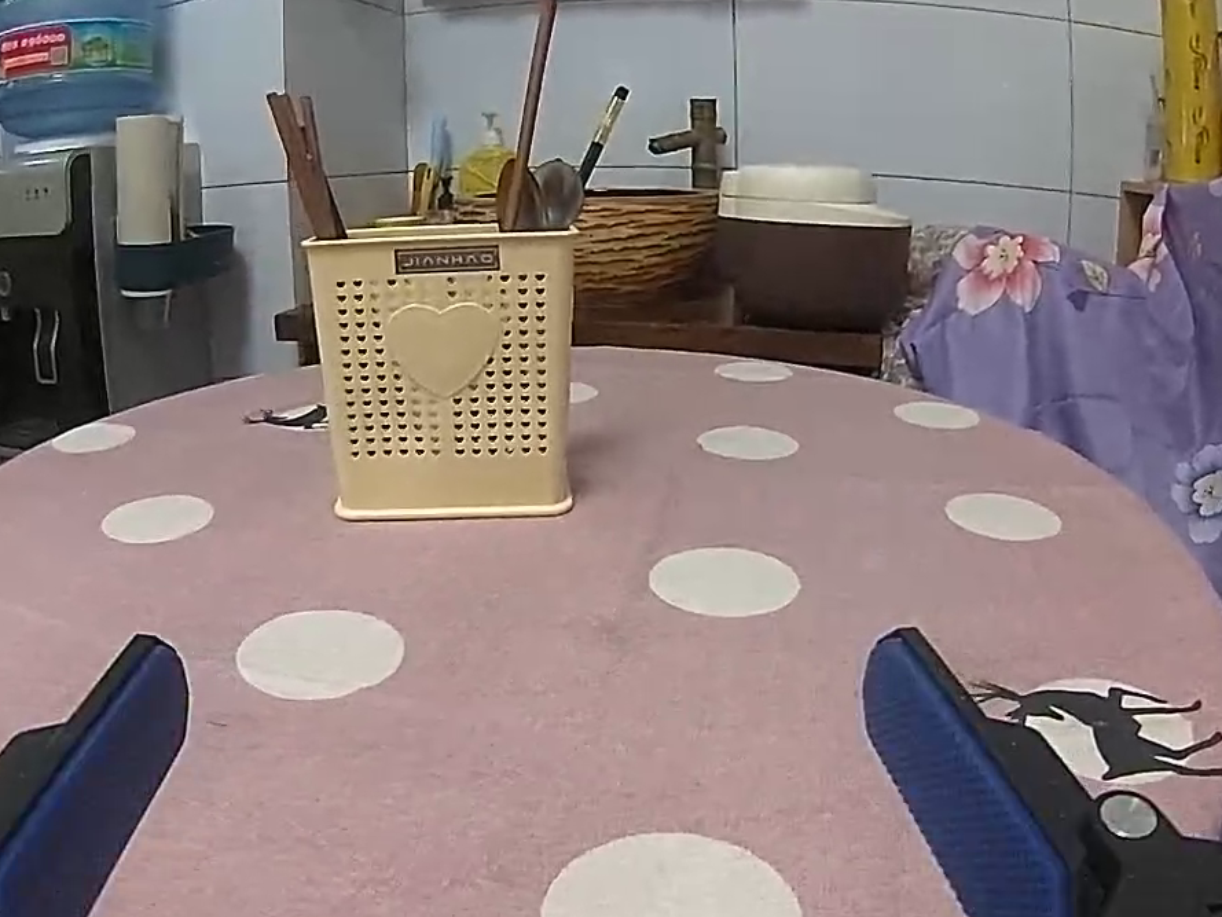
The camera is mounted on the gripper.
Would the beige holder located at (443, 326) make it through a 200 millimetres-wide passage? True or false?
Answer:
true
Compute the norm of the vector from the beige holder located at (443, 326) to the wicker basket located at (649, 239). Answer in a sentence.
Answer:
The straight-line distance between the beige holder located at (443, 326) and the wicker basket located at (649, 239) is 652 millimetres.
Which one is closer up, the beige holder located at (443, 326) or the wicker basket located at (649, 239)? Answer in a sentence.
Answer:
Between the wicker basket located at (649, 239) and the beige holder located at (443, 326), the nearer to the camera turns out to be the beige holder.
